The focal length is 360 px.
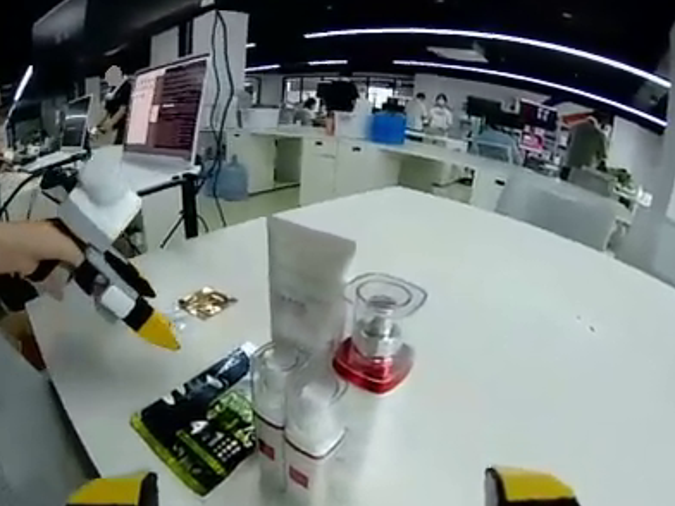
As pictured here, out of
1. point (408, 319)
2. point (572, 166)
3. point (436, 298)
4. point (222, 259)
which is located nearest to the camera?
point (408, 319)

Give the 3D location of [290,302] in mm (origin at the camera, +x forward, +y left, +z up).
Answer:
(204, 27, -28)

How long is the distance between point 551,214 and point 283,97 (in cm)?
524.8

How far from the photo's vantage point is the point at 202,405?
11.38 inches

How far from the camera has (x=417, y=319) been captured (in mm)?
462

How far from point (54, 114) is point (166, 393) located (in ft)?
15.873

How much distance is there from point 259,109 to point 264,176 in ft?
2.490

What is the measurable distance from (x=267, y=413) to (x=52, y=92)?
5096 millimetres

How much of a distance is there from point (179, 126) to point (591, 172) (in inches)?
139.28

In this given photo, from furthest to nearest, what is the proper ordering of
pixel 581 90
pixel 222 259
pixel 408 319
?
pixel 581 90 → pixel 222 259 → pixel 408 319

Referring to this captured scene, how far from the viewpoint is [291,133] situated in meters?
3.316

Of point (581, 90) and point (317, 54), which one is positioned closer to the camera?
point (581, 90)

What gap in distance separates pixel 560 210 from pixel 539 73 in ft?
16.471

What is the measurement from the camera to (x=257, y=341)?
392 millimetres

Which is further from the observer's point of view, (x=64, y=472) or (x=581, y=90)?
(x=581, y=90)

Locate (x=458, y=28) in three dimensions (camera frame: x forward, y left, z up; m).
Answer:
(4.069, -1.638, 3.133)

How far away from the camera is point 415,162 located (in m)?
3.247

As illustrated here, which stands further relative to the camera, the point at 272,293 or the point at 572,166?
the point at 572,166

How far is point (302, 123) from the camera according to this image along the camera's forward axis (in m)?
3.924

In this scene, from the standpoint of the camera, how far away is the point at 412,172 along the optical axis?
327.3 centimetres

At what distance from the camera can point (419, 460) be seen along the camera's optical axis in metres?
0.256

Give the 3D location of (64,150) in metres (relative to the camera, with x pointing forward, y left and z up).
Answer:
(1.253, 1.204, 0.523)

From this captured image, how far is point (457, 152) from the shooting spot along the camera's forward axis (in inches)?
123.31
